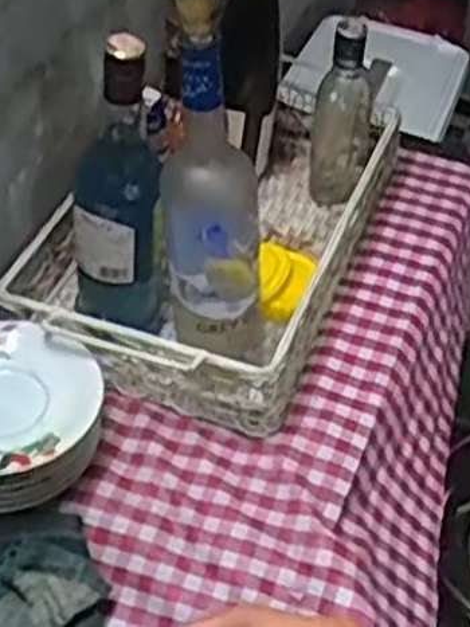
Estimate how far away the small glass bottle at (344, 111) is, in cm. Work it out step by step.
Edge pixels: (348, 16), (334, 205)
Physical size ≈ 19.6 cm
Size in pixels = √((348 − 334)² + (205 − 16)²) = 190 px
Focal length ≈ 1020 px
Distance from the camera = focal length × physical size / size in pixels = 1020 × 19.6 / 190 = 105.2 cm
